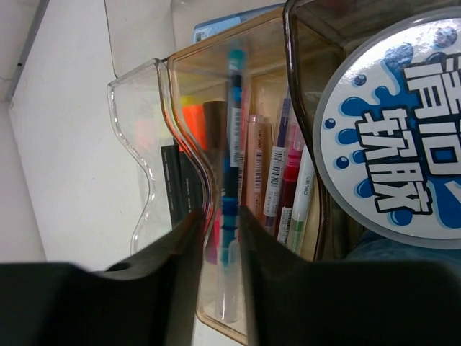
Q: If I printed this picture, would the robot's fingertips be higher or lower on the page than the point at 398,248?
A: higher
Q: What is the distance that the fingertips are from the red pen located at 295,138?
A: 2.5 inches
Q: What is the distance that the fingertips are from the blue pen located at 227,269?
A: 2.2 inches
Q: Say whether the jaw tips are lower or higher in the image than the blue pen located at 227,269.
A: higher
